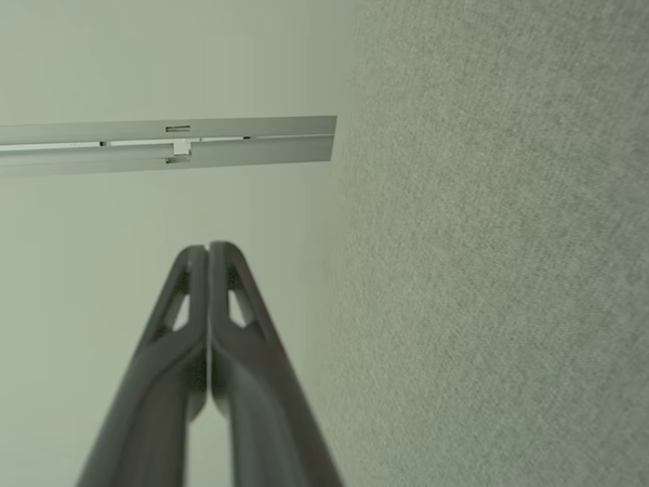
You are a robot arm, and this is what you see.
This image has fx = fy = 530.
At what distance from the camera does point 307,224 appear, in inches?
35.0
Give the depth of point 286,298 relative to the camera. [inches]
38.2
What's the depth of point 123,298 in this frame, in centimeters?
89.3
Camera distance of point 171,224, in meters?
0.833
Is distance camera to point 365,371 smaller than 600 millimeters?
yep
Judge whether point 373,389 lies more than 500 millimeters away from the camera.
nope
